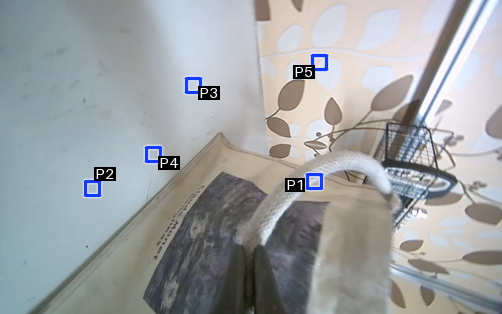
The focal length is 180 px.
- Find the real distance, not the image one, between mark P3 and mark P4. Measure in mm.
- 123 millimeters
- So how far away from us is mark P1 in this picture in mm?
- 93 millimeters
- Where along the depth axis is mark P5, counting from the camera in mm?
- 465 millimeters
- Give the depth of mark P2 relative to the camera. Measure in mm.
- 185 millimeters
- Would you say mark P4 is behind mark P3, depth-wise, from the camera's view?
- No
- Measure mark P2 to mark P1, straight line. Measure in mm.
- 223 millimeters
